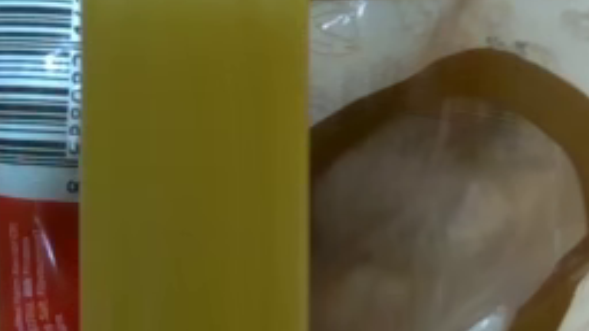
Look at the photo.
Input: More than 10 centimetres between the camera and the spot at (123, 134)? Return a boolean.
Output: false
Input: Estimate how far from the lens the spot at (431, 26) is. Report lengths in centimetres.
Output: 12.9 centimetres, roughly.
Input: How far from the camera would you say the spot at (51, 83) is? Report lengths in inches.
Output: 3.7 inches or so.
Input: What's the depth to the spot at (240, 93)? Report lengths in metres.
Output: 0.055 metres, roughly.
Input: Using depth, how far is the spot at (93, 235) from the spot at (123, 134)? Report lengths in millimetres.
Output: About 8 millimetres, straight-line.
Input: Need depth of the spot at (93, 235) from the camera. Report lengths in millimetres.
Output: The spot at (93, 235) sits about 56 millimetres away.
